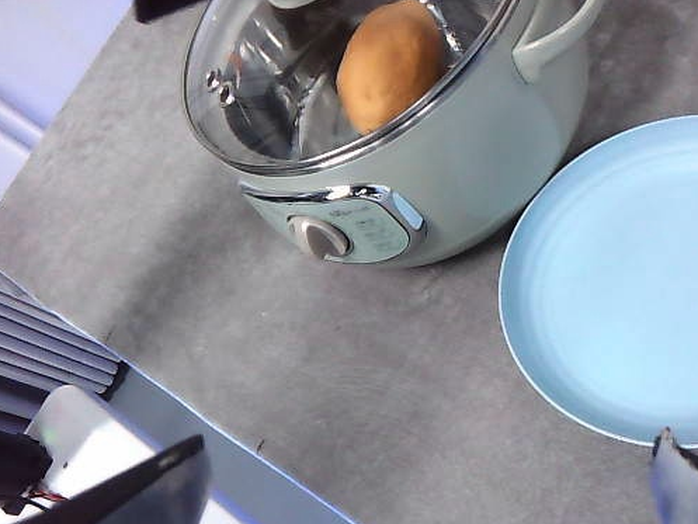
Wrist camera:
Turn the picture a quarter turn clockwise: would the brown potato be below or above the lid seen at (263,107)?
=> below
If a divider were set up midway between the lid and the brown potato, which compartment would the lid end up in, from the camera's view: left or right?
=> left
